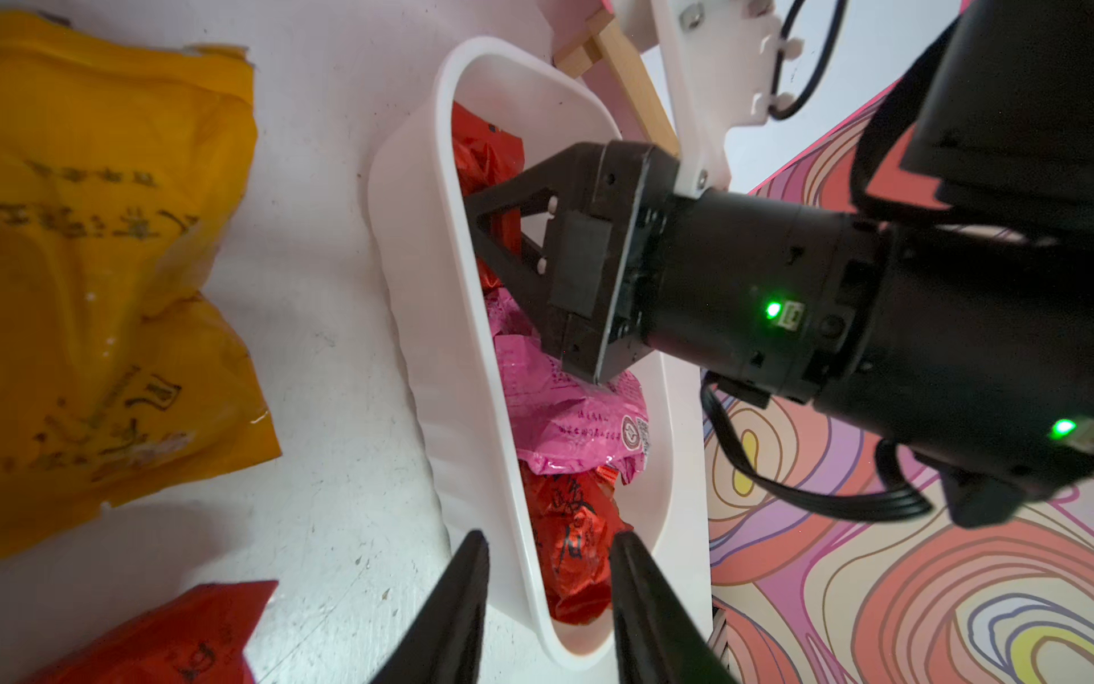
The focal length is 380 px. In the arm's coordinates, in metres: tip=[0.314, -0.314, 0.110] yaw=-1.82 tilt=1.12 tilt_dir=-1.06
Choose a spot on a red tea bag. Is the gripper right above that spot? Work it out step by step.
Red tea bag: at (575, 533)
Going straight down, the gripper lands at: (346, 507)
Error right in the image ≈ 0.060 m
Error up in the image ≈ -0.012 m
Image right, in the arm's axes = (cos(yaw), sin(yaw)) = (cos(-1.82), sin(-1.82)) = (-0.247, -0.969)
Image up, in the arm's axes = (-sin(yaw), cos(yaw)) = (0.969, -0.247)
Move = error right × image right + error up × image up = 0.060 × (-0.247, -0.969) + (-0.012) × (0.969, -0.247) = (-0.026, -0.055) m
Goal = tip + move = (0.314, -0.314) + (-0.026, -0.055) = (0.288, -0.369) m
Length of the move = √((-0.026)² + (-0.055)²) = 0.061 m
Lined up (within 0.02 m)? 0.061 ≥ 0.02, so no
